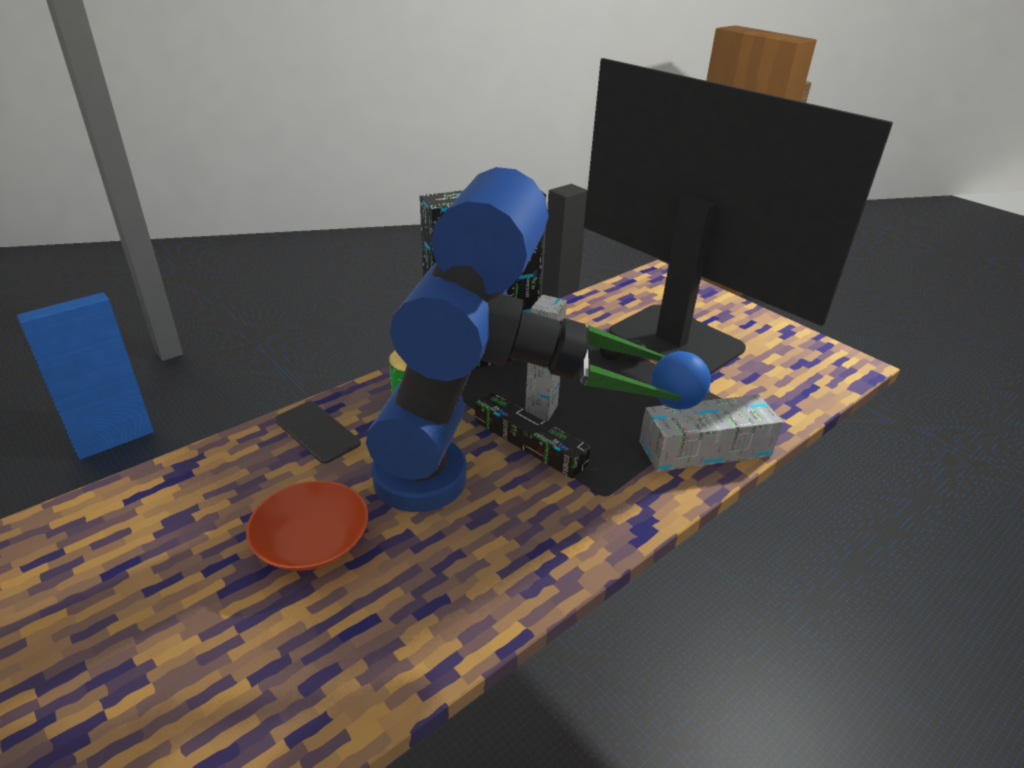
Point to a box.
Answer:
[532, 434]

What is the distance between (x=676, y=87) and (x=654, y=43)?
283.0 cm

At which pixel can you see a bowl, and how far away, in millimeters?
(307, 525), 912 millimeters

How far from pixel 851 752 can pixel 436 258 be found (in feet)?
4.95

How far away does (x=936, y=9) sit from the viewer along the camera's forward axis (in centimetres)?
383.6

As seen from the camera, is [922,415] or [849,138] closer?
[849,138]

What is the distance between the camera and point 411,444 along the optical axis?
34.72 inches

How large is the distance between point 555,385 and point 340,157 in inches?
114.22

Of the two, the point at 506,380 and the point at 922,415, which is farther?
the point at 922,415

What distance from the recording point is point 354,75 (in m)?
3.37

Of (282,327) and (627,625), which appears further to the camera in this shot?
(282,327)

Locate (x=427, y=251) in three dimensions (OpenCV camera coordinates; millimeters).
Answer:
(-133, -208, 1095)

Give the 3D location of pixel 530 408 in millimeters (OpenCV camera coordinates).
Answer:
(30, 39, 1110)

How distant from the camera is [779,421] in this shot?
3.356 ft

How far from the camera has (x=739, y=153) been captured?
1.09 meters

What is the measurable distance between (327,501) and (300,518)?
40 mm

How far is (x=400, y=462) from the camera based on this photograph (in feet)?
2.97

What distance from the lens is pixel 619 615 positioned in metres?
1.82

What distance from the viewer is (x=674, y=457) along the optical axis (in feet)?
3.32
